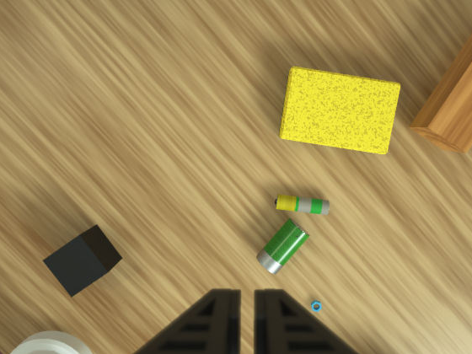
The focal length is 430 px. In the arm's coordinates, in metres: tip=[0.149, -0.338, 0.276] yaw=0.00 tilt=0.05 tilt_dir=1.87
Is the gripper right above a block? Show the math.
Block: at (83, 260)
Spot straight below the gripper: (253, 178)
Gap right in the picture: about -0.153 m
Gap up in the picture: about -0.072 m
Picture right, in the arm's axes = (cos(yaw), sin(yaw)) = (cos(0.00), sin(0.00)) = (1.000, 0.000)
Picture up, in the arm's axes = (-sin(yaw), cos(yaw)) = (0.000, 1.000)
Move = gap right * picture right + gap up * picture up = -0.153 * (1.000, 0.000) + (-0.072) * (0.000, 1.000) = (-0.153, -0.072) m
New position = tip + move = (0.149, -0.338) + (-0.153, -0.072) = (-0.004, -0.410) m
Distance to move = sqrt((-0.153)^2 + (-0.072)^2) = 0.169 m
Lined up (within 0.02 m)? 0.169 >= 0.02, so no
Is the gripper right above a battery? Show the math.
Battery: at (302, 204)
Spot straight below the gripper: (253, 178)
Gap right in the picture: about 0.046 m
Gap up in the picture: about -0.022 m
Picture right, in the arm's axes = (cos(yaw), sin(yaw)) = (cos(0.00), sin(0.00)) = (1.000, 0.000)
Picture up, in the arm's axes = (-sin(yaw), cos(yaw)) = (0.000, 1.000)
Move = gap right * picture right + gap up * picture up = 0.046 * (1.000, 0.000) + (-0.022) * (0.000, 1.000) = (0.046, -0.022) m
New position = tip + move = (0.149, -0.338) + (0.046, -0.022) = (0.195, -0.360) m
Distance to move = sqrt(0.046^2 + (-0.022)^2) = 0.051 m
Lined up (within 0.02 m)? 0.051 >= 0.02, so no
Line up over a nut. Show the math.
Nut: at (316, 308)
Spot straight below the gripper: (253, 178)
Gap right in the picture: about 0.065 m
Gap up in the picture: about -0.132 m
Picture right, in the arm's axes = (cos(yaw), sin(yaw)) = (cos(0.00), sin(0.00)) = (1.000, 0.000)
Picture up, in the arm's axes = (-sin(yaw), cos(yaw)) = (0.000, 1.000)
Move = gap right * picture right + gap up * picture up = 0.065 * (1.000, 0.000) + (-0.132) * (0.000, 1.000) = (0.065, -0.132) m
New position = tip + move = (0.149, -0.338) + (0.065, -0.132) = (0.214, -0.470) m
Distance to move = sqrt(0.065^2 + (-0.132)^2) = 0.147 m
Already lined up (within 0.02 m)? 0.147 >= 0.02, so no
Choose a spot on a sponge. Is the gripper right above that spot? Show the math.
Sponge: at (339, 110)
Spot straight below the gripper: (253, 178)
Gap right in the picture: about 0.074 m
Gap up in the picture: about 0.065 m
Picture right, in the arm's axes = (cos(yaw), sin(yaw)) = (cos(0.00), sin(0.00)) = (1.000, 0.000)
Picture up, in the arm's axes = (-sin(yaw), cos(yaw)) = (0.000, 1.000)
Move = gap right * picture right + gap up * picture up = 0.074 * (1.000, 0.000) + 0.065 * (0.000, 1.000) = (0.074, 0.065) m
New position = tip + move = (0.149, -0.338) + (0.074, 0.065) = (0.223, -0.273) m
Distance to move = sqrt(0.074^2 + 0.065^2) = 0.098 m
Lined up (within 0.02 m)? 0.098 >= 0.02, so no
